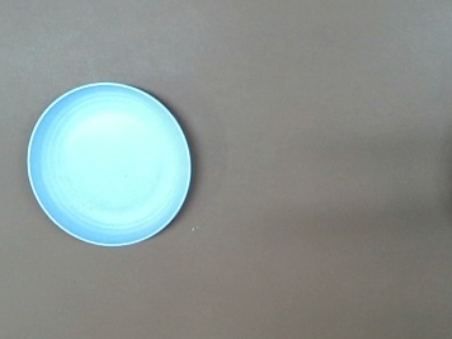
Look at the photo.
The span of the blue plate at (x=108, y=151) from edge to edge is 19.9 cm.
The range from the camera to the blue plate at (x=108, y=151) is 61.0 cm.
